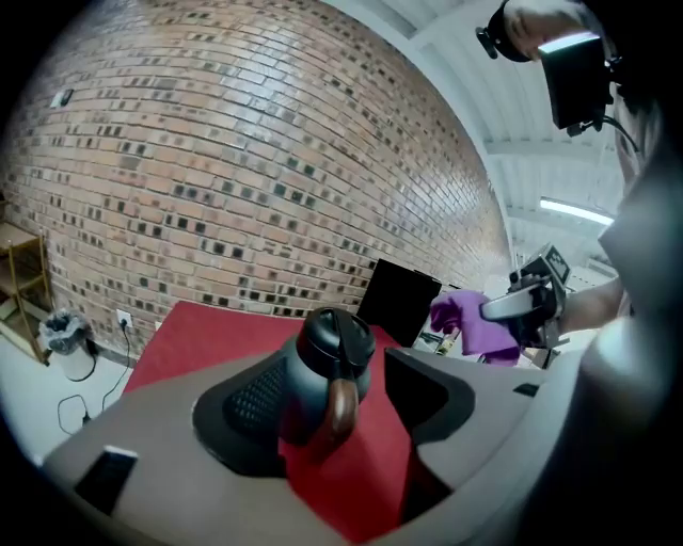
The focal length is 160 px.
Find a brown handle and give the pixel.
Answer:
(339,408)

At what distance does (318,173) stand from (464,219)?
57.91 inches

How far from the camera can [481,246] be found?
1.70 m

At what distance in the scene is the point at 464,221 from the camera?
1.29m

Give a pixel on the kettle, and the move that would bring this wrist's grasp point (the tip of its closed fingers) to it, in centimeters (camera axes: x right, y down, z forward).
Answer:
[331, 357], offset (-1.1, 0.5, -1.6)

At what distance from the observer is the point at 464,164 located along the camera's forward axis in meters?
1.07

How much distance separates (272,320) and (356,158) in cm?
79.1

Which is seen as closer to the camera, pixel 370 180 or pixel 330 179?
pixel 330 179

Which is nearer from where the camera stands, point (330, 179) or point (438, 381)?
point (438, 381)

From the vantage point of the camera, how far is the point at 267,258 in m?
0.67

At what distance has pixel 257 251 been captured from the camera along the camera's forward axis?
0.64m

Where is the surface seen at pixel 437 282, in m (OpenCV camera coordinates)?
(0.412, 0.063, 0.590)

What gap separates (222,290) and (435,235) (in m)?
1.43

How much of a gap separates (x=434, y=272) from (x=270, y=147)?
145.0 cm

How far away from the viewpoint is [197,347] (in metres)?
0.27

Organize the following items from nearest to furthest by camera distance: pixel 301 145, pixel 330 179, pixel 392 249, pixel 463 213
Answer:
pixel 301 145 → pixel 330 179 → pixel 392 249 → pixel 463 213

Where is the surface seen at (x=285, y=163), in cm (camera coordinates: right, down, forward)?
(-20.5, -42.1, 57.3)

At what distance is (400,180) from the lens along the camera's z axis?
83.2 centimetres

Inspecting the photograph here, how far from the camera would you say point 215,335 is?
0.33 m
